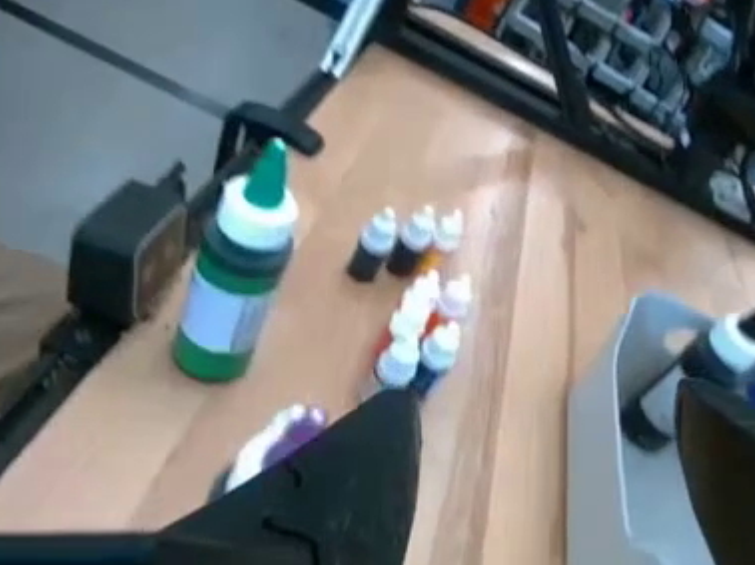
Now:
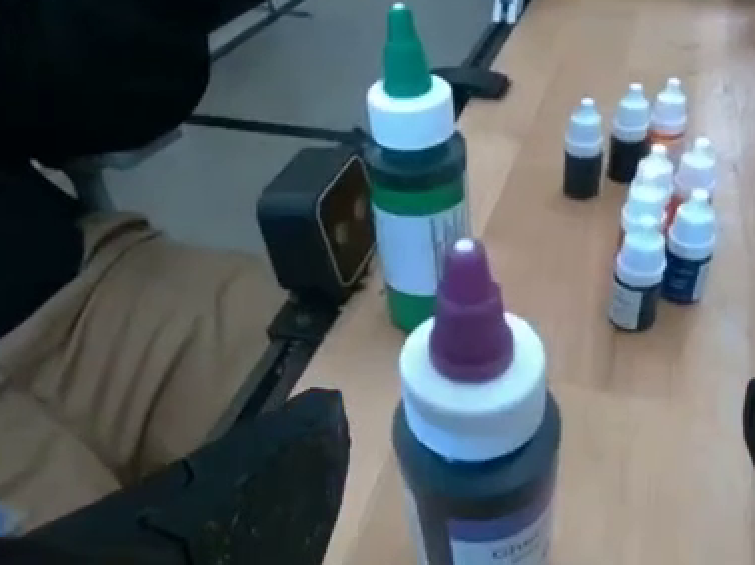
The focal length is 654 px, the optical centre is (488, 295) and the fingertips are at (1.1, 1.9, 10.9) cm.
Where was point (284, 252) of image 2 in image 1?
[87, 276]
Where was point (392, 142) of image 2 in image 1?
[234, 235]
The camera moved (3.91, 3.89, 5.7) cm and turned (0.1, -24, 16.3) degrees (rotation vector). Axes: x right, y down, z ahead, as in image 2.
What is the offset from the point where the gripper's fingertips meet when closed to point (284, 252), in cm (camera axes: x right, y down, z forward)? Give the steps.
In image 1: (87, 276)
Lens distortion: small
Corrected for the turn = (87, 276) rotated by (-0.1, 24, -16.3) degrees = (408, 342)
Shift in x = 408 - 284 = 124 px
Pixels from centre = 408 - 488 = -80 px
Depth = (focal length × move right - pixels from centre × move ahead) / shift = (654 × 3.91 - (-80) × 5.7) / 124 = (2557.14 - (-456)) / 124 = 3013.14 / 124 = 24.3 cm
Right of the camera = (x - centre x) × depth / focal length = (284 - 488) × 24.3 / 654 = -7.6 cm
Down from the camera = (y - centre y) × depth / focal length = (252 - 295) × 24.3 / 654 = -1.6 cm
Offset = (right, down, depth) - fingertips = (-7.6, -1.6, 24.3) - (1.1, 1.9, 10.9) = (-8.7, -3.5, 13.4) cm
Between the fingers? no
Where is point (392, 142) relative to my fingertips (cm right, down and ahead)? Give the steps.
In image 1: (234, 235)
Lens distortion: small
Corrected for the turn = (234, 235) rotated by (-0.1, 24, -16.3) degrees = (510, 271)
Shift in y = 271 - 142 = 129 px
Pixels from centre = 271 - 295 = -24 px
Depth = (focal length × move down - pixels from centre × move ahead) / shift = (654 × 3.89 - (-24) × 5.7) / 129 = (2544.06 - (-136.8)) / 129 = 2680.86 / 129 = 20.8 cm
Right of the camera = (x - centre x) × depth / focal length = (392 - 488) × 20.8 / 654 = -3.1 cm
Down from the camera = (y - centre y) × depth / focal length = (142 - 295) × 20.8 / 654 = -4.9 cm
Offset = (right, down, depth) - fingertips = (-3.1, -4.9, 20.8) - (1.1, 1.9, 10.9) = (-4.2, -6.8, 9.9) cm
Between the fingers? no
